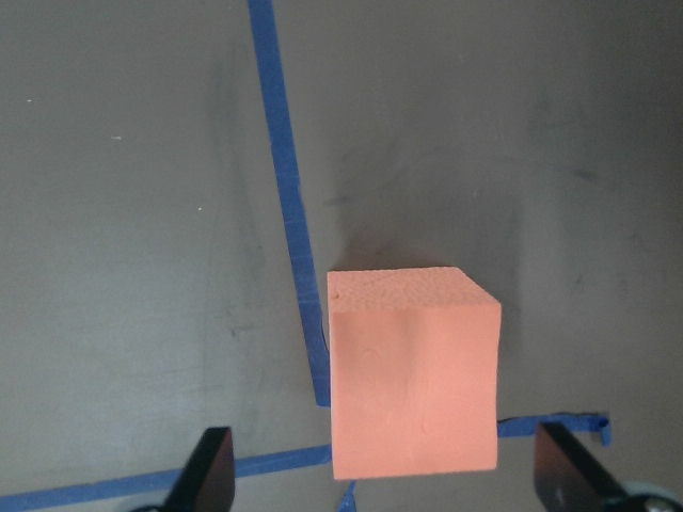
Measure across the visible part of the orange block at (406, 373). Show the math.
Real span ≈ 5.8 cm
Edge pixels: (329, 375), (497, 371)
Span in pixels = sqrt((497 - 329)^2 + (375 - 371)^2) = 168 px
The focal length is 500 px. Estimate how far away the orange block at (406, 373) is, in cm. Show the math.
Distance = focal length * real span / span in pixels = 500 * 5.8 / 168 = 17.3 cm
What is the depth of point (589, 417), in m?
0.243
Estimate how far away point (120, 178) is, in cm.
21.2
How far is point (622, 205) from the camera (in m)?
0.223
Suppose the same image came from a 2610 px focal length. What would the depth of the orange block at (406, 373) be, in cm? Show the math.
Distance = focal length * real span / span in pixels = 2610 * 5.8 / 168 = 90.1 cm
